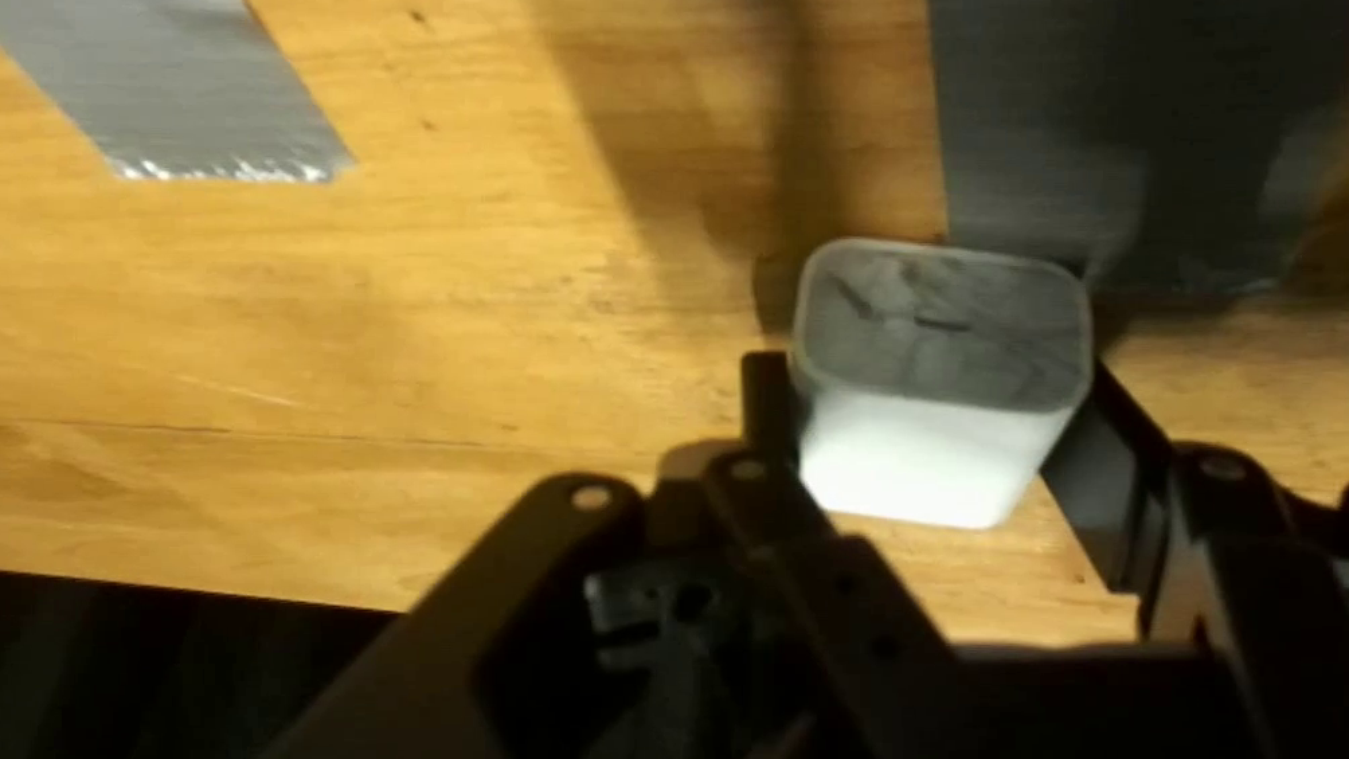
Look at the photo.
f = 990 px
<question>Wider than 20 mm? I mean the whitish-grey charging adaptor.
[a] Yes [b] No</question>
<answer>a</answer>
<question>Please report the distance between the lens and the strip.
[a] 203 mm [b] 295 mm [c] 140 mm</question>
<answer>c</answer>
